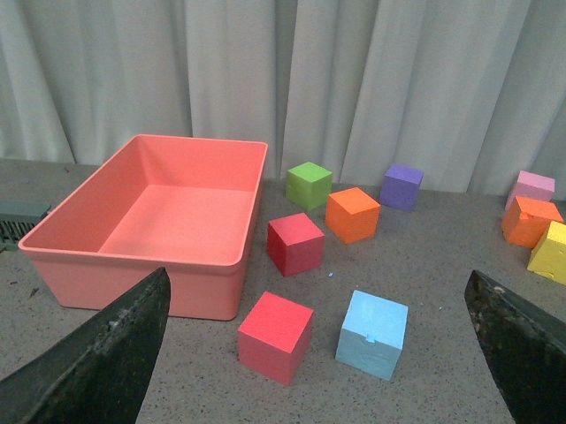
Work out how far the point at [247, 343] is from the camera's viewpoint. 35.4 cm
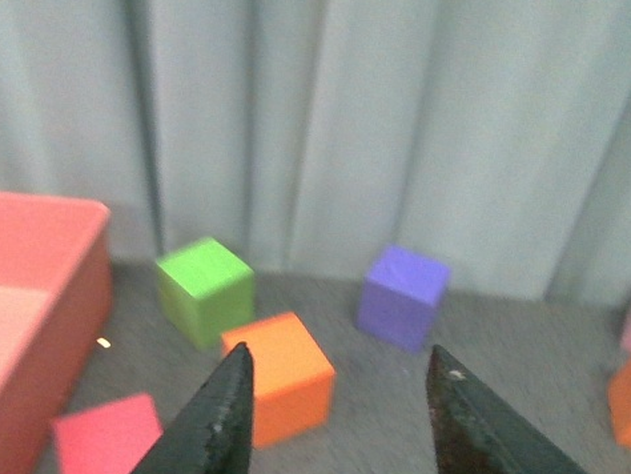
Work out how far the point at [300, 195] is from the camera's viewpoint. 50.9 cm
